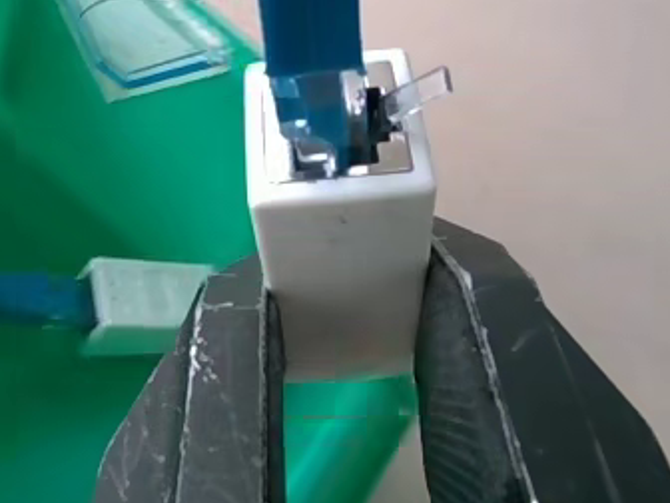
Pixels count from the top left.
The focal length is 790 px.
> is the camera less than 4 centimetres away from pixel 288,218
No.
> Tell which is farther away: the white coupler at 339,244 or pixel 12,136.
Pixel 12,136.
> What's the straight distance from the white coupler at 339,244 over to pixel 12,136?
15.7 centimetres.
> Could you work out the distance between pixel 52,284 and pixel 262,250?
11.0 centimetres.
